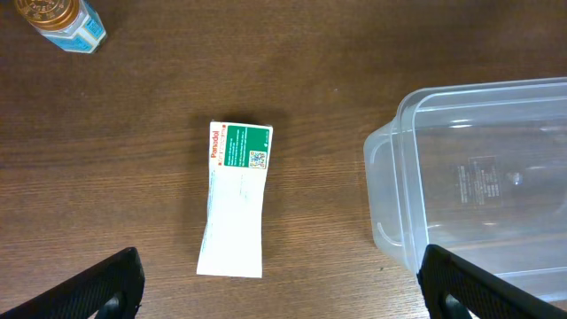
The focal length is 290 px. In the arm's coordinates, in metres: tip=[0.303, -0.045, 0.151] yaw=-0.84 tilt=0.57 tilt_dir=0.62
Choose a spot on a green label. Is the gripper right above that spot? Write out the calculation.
Green label: at (246, 138)
Where the gripper would land: (271, 219)
Offset right in the picture: about -0.021 m
Offset up in the picture: about 0.066 m
Picture right, in the arm's axes = (cos(yaw), sin(yaw)) = (cos(-0.84), sin(-0.84)) = (0.667, -0.745)
Picture up, in the arm's axes = (-sin(yaw), cos(yaw)) = (0.745, 0.667)
Move = offset right * picture right + offset up * picture up = -0.021 * (0.667, -0.745) + 0.066 * (0.745, 0.667) = (0.035, 0.060) m
Goal = tip + move = (0.303, -0.045) + (0.035, 0.060) = (0.338, 0.015) m
Distance to move = sqrt(0.035^2 + 0.060^2) = 0.069 m
Lined up (within 0.02 m)? 0.069 >= 0.02, so no
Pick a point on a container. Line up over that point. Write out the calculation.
Container: at (465, 159)
Where the gripper would land: (271, 219)
Offset right in the picture: about 0.187 m
Offset up in the picture: about 0.057 m
Picture right, in the arm's axes = (cos(yaw), sin(yaw)) = (cos(-0.84), sin(-0.84)) = (0.667, -0.745)
Picture up, in the arm's axes = (-sin(yaw), cos(yaw)) = (0.745, 0.667)
Move = offset right * picture right + offset up * picture up = 0.187 * (0.667, -0.745) + 0.057 * (0.745, 0.667) = (0.167, -0.101) m
Goal = tip + move = (0.303, -0.045) + (0.167, -0.101) = (0.470, -0.146) m
Distance to move = sqrt(0.167^2 + (-0.101)^2) = 0.195 m
Lined up before moving (within 0.02 m)? 0.195 >= 0.02, so no
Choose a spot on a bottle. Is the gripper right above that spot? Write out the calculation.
Bottle: at (64, 19)
Where the gripper would land: (271, 219)
Offset right in the picture: about -0.158 m
Offset up in the picture: about 0.151 m
Picture right, in the arm's axes = (cos(yaw), sin(yaw)) = (cos(-0.84), sin(-0.84)) = (0.667, -0.745)
Picture up, in the arm's axes = (-sin(yaw), cos(yaw)) = (0.745, 0.667)
Move = offset right * picture right + offset up * picture up = -0.158 * (0.667, -0.745) + 0.151 * (0.745, 0.667) = (0.007, 0.218) m
Goal = tip + move = (0.303, -0.045) + (0.007, 0.218) = (0.310, 0.173) m
Distance to move = sqrt(0.007^2 + 0.218^2) = 0.218 m
Lined up (within 0.02 m)? 0.218 >= 0.02, so no
